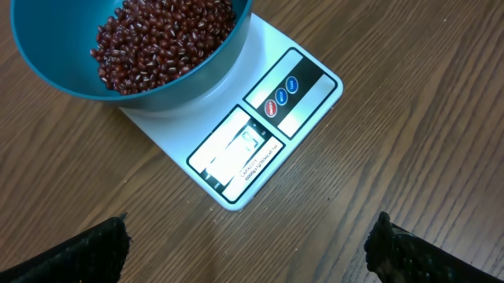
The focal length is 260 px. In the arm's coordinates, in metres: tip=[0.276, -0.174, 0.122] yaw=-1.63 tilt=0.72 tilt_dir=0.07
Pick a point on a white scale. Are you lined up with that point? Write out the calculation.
White scale: pixel (230, 136)
Going straight down, the gripper lands at: (268, 219)
Error right in the picture ≈ -0.031 m
Error up in the picture ≈ 0.069 m
Picture right, in the arm's axes = (cos(yaw), sin(yaw)) = (cos(-1.63), sin(-1.63)) = (-0.059, -0.998)
Picture up, in the arm's axes = (-sin(yaw), cos(yaw)) = (0.998, -0.059)
Move = error right * picture right + error up * picture up = -0.031 * (-0.059, -0.998) + 0.069 * (0.998, -0.059) = (0.071, 0.027) m
Target = tip + move = (0.276, -0.174) + (0.071, 0.027) = (0.347, -0.147) m
Length of the move = sqrt(0.071^2 + 0.027^2) = 0.076 m
Lined up (within 0.02 m)? 0.076 >= 0.02, so no
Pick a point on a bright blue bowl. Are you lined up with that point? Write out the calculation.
Bright blue bowl: pixel (55, 23)
Going straight down, the gripper lands at: (268, 219)
Error right in the picture ≈ -0.159 m
Error up in the picture ≈ 0.145 m
Picture right, in the arm's axes = (cos(yaw), sin(yaw)) = (cos(-1.63), sin(-1.63)) = (-0.059, -0.998)
Picture up, in the arm's axes = (-sin(yaw), cos(yaw)) = (0.998, -0.059)
Move = error right * picture right + error up * picture up = -0.159 * (-0.059, -0.998) + 0.145 * (0.998, -0.059) = (0.154, 0.150) m
Target = tip + move = (0.276, -0.174) + (0.154, 0.150) = (0.430, -0.024) m
Length of the move = sqrt(0.154^2 + 0.150^2) = 0.215 m
Lined up (within 0.02 m)? 0.215 >= 0.02, so no
